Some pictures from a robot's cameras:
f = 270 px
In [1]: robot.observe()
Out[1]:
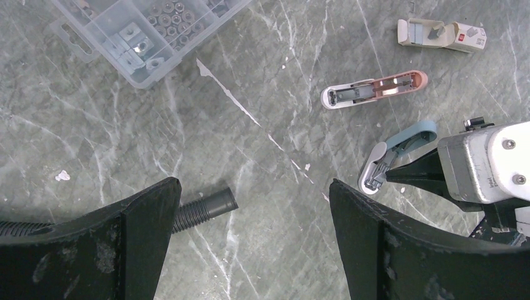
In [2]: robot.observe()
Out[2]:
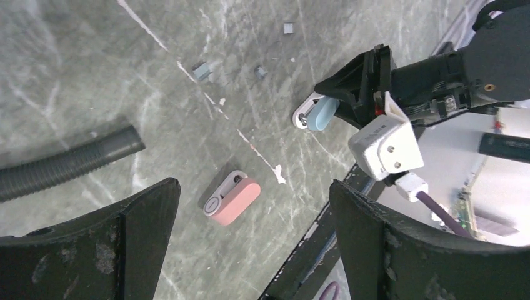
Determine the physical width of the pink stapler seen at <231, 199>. ~4.2 centimeters
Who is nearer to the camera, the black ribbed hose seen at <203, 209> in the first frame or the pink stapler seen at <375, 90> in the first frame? the black ribbed hose
